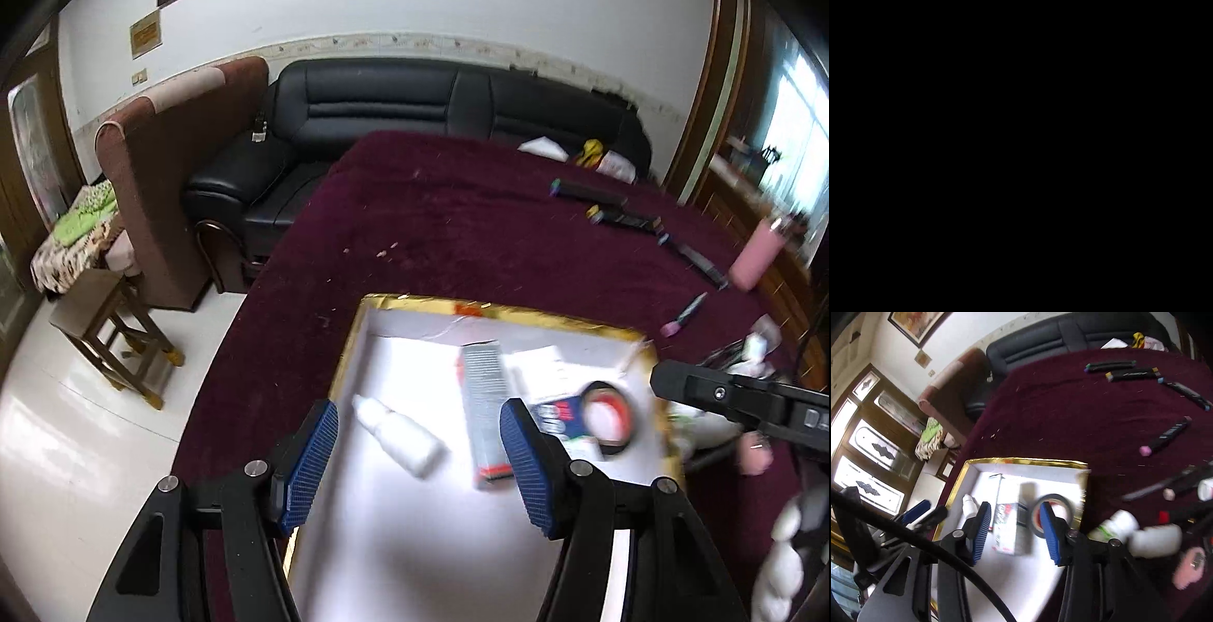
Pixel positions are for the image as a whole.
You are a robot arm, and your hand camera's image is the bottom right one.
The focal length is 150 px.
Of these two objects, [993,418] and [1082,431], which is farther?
[993,418]

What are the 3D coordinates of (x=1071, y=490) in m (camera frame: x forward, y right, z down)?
(0.185, 0.075, 0.029)

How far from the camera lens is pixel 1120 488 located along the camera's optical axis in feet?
0.493

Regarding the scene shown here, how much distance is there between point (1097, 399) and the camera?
23.1 cm

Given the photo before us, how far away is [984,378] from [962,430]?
618mm

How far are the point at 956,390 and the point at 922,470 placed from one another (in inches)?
82.71

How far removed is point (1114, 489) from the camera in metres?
0.156

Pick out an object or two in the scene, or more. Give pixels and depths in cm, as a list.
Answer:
- tape roll (1068, 504): 16.7 cm
- carton (1007, 521): 17.6 cm

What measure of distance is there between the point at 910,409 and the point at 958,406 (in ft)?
6.696

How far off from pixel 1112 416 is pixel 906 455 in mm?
3115

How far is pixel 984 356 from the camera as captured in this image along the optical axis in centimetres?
126.1

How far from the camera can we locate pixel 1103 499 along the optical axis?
158mm

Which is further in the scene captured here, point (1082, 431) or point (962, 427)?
point (962, 427)

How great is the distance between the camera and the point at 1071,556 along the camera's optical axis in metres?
0.064

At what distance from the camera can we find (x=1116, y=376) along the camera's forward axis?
21.6cm

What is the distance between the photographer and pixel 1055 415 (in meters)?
0.270

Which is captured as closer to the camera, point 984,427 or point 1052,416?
point 1052,416

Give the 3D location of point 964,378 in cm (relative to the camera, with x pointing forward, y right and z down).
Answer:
(114.5, -47.3, -85.7)
